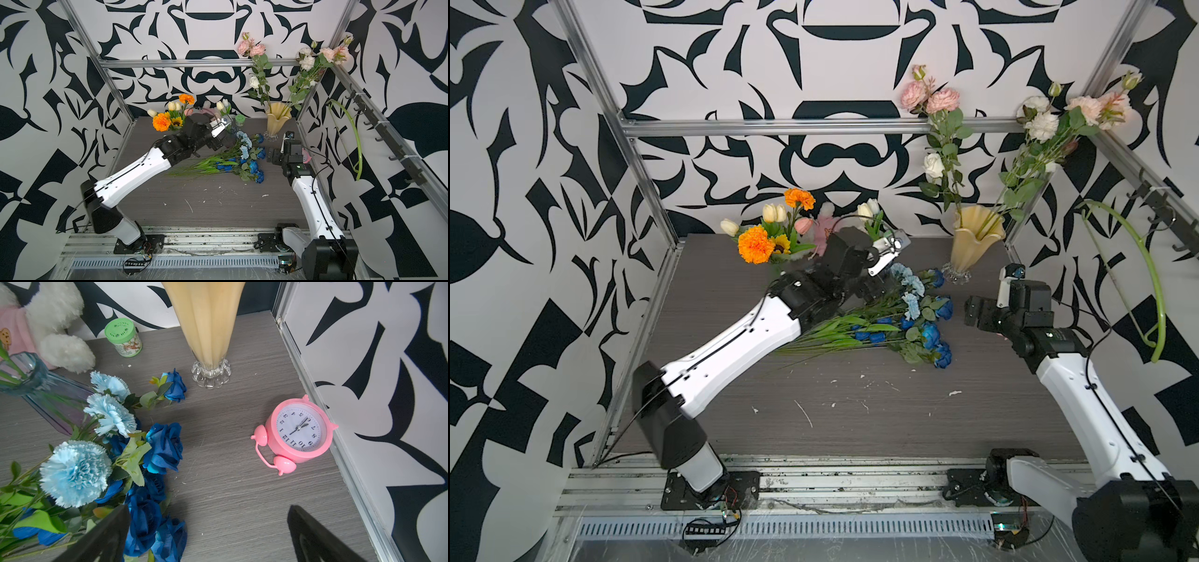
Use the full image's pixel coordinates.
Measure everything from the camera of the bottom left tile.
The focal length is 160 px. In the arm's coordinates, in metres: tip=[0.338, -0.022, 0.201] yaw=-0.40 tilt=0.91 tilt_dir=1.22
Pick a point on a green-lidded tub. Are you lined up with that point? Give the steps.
Green-lidded tub: at (122, 336)
Going straight down, the gripper lands at: (223, 506)
Gap right in the picture: about -0.222 m
Gap up in the picture: about 0.319 m
Picture right, in the arm's axes = (cos(yaw), sin(yaw)) = (cos(-0.40), sin(-0.40)) = (0.921, -0.389)
Picture up, in the arm's axes = (-sin(yaw), cos(yaw)) = (0.389, 0.921)
Move = gap right * picture right + gap up * picture up = -0.222 * (0.921, -0.389) + 0.319 * (0.389, 0.921) = (-0.080, 0.380) m
New position = tip + move = (0.338, -0.022) + (-0.080, 0.380) = (0.258, 0.358) m
Distance to move = sqrt((-0.080)^2 + 0.380^2) = 0.388 m
Lined up (within 0.02 m)? 0.388 >= 0.02, so no
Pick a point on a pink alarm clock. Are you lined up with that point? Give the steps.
Pink alarm clock: at (299, 432)
Going straight down, the gripper lands at: (223, 506)
Gap right in the picture: about 0.138 m
Gap up in the picture: about 0.110 m
Picture right, in the arm's axes = (cos(yaw), sin(yaw)) = (cos(-0.40), sin(-0.40)) = (0.921, -0.389)
Picture up, in the arm's axes = (-sin(yaw), cos(yaw)) = (0.389, 0.921)
Move = gap right * picture right + gap up * picture up = 0.138 * (0.921, -0.389) + 0.110 * (0.389, 0.921) = (0.170, 0.048) m
New position = tip + move = (0.338, -0.022) + (0.170, 0.048) = (0.508, 0.026) m
Distance to move = sqrt(0.170^2 + 0.048^2) = 0.177 m
Lined up (within 0.02 m)? 0.177 >= 0.02, so no
